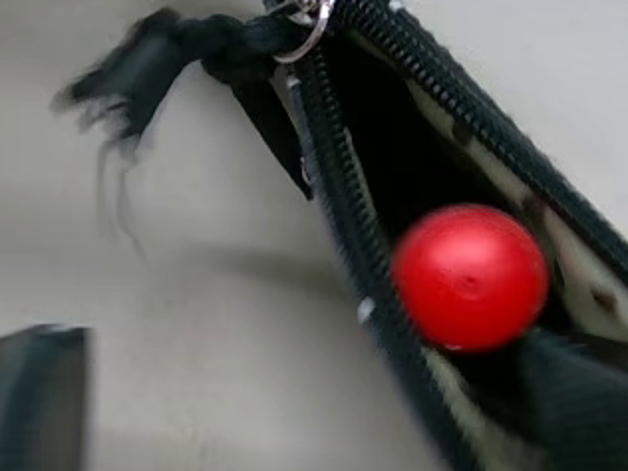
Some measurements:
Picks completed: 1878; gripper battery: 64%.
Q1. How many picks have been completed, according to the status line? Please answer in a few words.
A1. 1878 picks

Q2. How far away does the spot at <468, 277> sit from the point where this was shot in cm? Leave out the unit.
A2. 12.8

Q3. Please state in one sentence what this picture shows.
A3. The picture shows a dark zippered pouch lying open on a pale surface, with a glossy red rounded object inside and a black fabric tie attached near a ring at one end.

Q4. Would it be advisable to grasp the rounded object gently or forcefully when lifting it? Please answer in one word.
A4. Gently

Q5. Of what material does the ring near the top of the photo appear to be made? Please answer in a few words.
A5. Shiny, silver-coloured metal

Q6. Please identify which of the spot at <187, 416> and the spot at <354, 12> is nearest the camera.
A6. spot at <354, 12>

